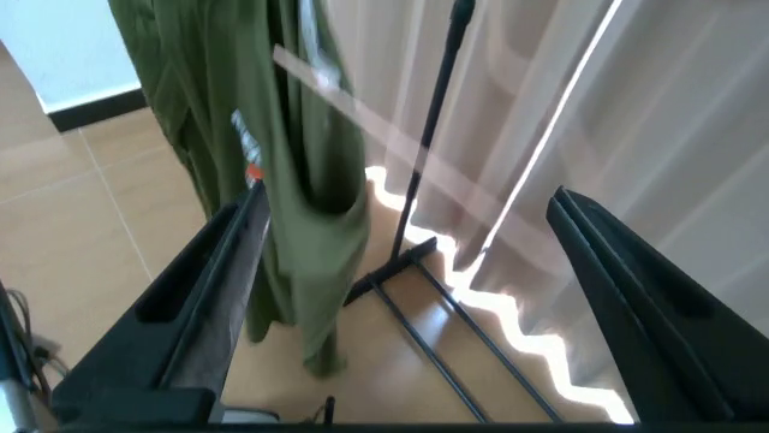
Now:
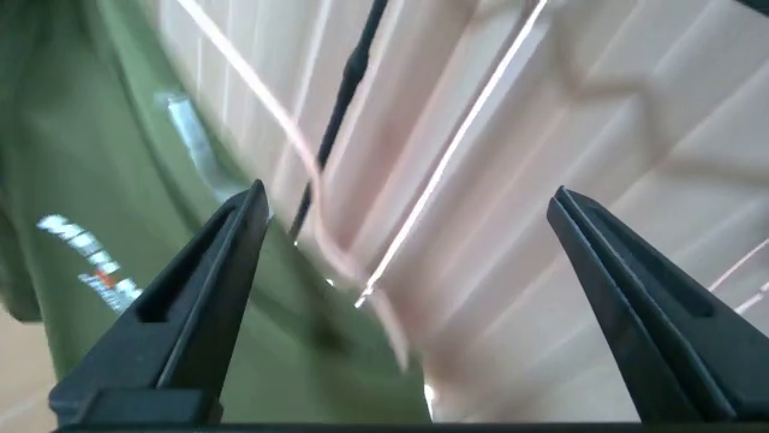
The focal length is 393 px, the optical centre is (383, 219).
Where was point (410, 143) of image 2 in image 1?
[524, 84]
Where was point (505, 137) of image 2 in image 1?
[637, 59]
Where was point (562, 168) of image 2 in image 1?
[715, 84]
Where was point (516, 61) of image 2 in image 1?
out of view
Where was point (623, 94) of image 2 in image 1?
out of view
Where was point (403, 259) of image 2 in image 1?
[523, 208]
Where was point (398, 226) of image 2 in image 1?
[516, 174]
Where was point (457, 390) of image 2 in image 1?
[589, 343]
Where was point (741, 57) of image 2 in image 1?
out of view
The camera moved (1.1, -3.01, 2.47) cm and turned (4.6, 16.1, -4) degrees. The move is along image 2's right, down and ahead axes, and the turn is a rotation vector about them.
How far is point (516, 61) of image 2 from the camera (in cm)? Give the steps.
Match in image 1: out of view, so can't triangulate
Depth by eye ≈ 57.2 cm
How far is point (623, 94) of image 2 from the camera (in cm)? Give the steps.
Match in image 1: out of view, so can't triangulate
Depth by eye ≈ 51.6 cm
